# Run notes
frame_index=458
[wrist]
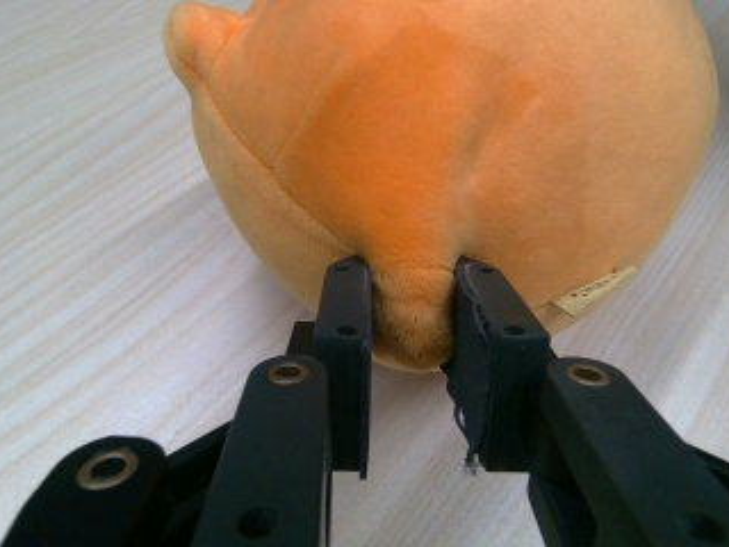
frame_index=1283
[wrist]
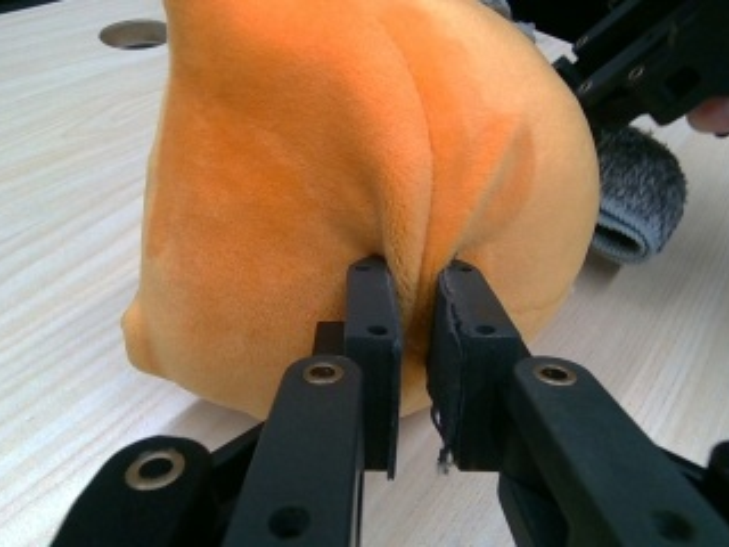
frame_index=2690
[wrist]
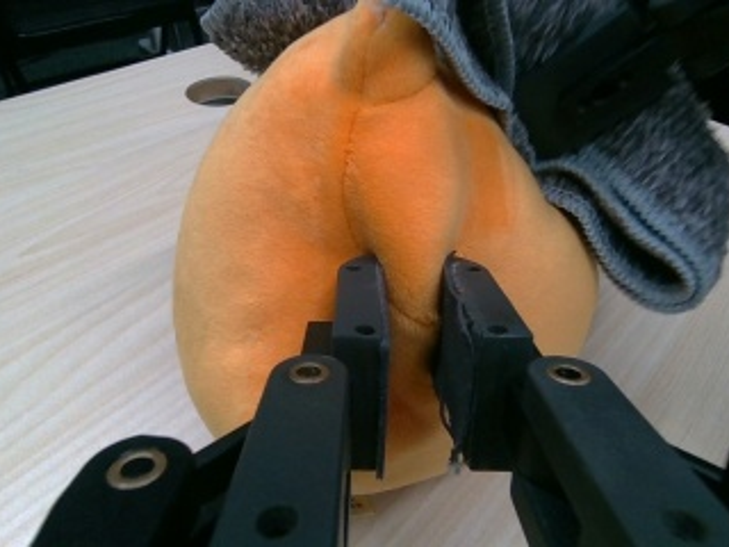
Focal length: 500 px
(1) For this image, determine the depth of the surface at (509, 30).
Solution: 11.8 centimeters
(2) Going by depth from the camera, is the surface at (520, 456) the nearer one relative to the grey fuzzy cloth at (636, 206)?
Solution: yes
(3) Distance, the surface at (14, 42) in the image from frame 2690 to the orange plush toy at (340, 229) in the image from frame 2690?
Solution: 127.6 centimeters
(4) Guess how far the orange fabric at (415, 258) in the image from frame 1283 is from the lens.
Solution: 9.3 centimeters
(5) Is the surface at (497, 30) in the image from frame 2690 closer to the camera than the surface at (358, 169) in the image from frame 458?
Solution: no
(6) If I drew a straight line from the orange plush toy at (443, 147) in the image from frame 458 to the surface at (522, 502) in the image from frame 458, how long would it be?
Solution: 10.5 centimeters
